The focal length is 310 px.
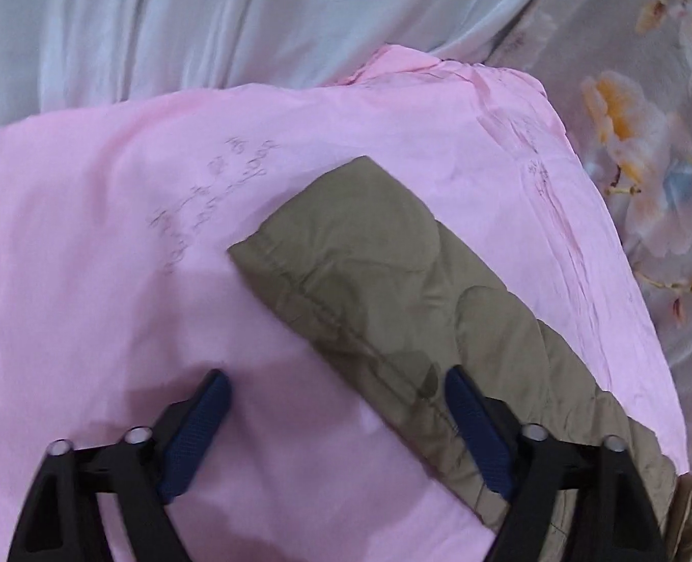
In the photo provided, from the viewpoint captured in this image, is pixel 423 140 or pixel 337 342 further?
pixel 423 140

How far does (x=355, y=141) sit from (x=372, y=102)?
54 millimetres

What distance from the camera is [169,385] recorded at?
0.334 ft

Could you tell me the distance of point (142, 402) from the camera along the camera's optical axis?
0.309 feet

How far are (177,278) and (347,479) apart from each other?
0.365ft

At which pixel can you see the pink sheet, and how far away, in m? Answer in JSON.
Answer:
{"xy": [81, 258], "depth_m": 0.104}

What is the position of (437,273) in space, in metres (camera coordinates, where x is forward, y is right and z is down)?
(0.158, 0.048, -0.004)

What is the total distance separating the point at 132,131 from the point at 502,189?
0.855 ft

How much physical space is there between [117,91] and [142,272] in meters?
0.163

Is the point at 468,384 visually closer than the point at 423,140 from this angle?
Yes

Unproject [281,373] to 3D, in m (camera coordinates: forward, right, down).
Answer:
(0.121, -0.026, 0.037)

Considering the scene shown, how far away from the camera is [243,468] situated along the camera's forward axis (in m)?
0.098

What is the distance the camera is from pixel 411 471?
0.397ft

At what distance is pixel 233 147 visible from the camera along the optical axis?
16.5cm

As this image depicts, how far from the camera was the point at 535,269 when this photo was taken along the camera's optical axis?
201mm

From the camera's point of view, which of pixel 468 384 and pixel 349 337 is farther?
pixel 349 337

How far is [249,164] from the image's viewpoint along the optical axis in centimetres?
16.4

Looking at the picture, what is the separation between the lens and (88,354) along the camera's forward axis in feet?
0.297
